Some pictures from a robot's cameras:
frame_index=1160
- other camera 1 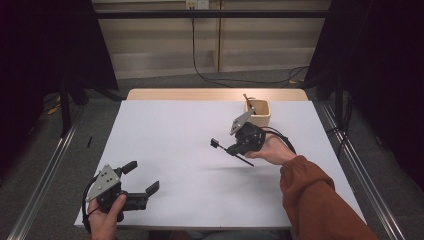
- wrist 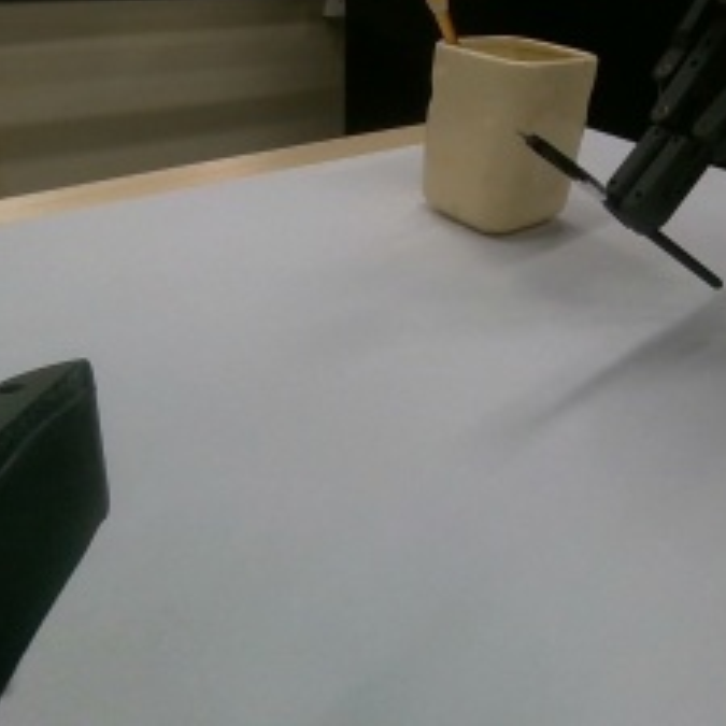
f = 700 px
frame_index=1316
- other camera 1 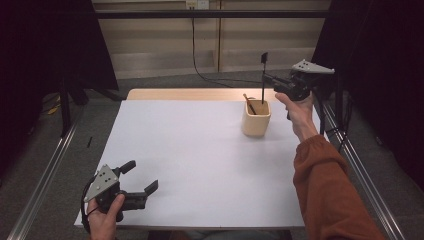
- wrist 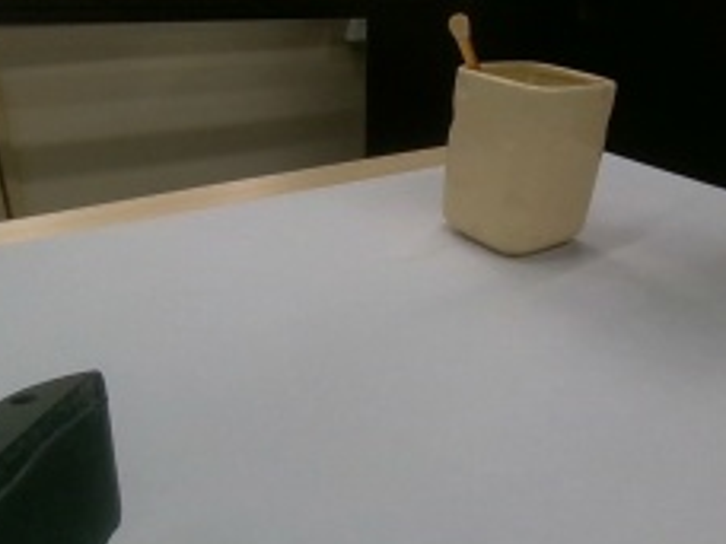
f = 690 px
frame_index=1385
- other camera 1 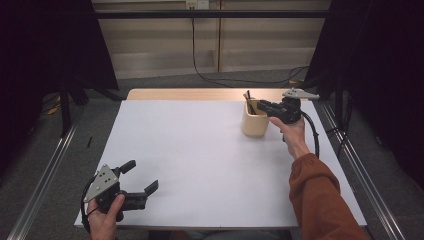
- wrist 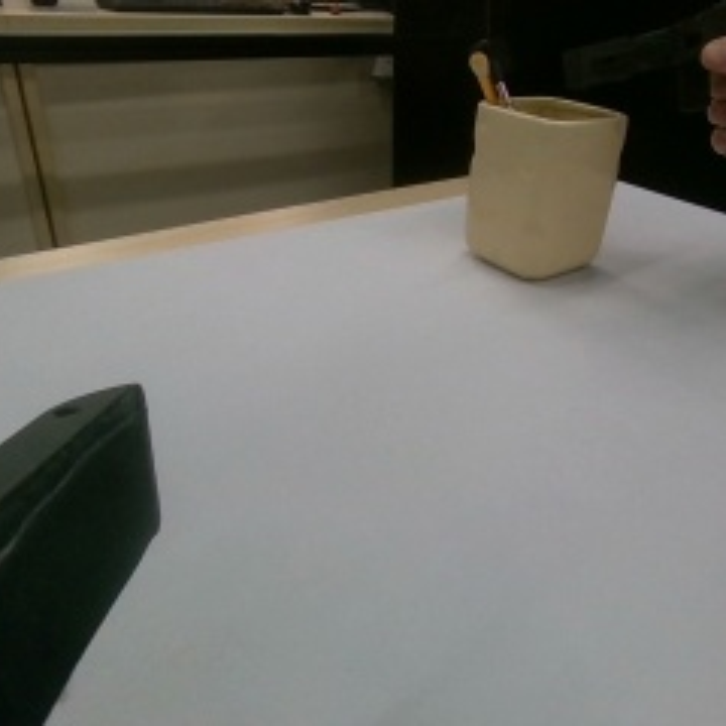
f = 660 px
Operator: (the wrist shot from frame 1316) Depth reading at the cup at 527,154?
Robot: approx. 42.2 cm
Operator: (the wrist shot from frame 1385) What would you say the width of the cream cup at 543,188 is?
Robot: approx. 9.8 cm
